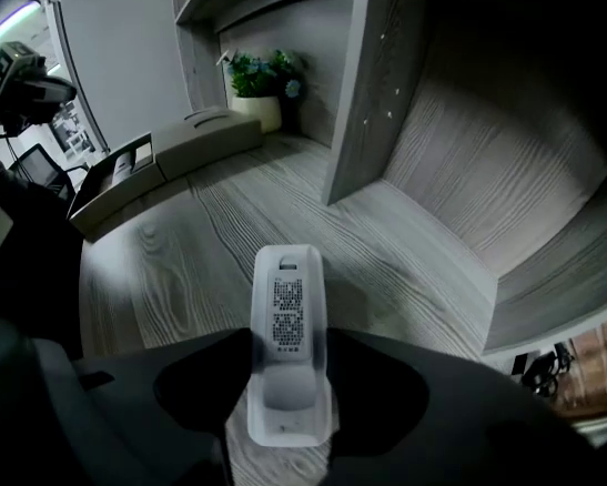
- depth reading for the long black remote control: Not in this picture.
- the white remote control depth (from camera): 9 cm.
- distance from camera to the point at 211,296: 12 cm.
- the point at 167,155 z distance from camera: 19 cm.
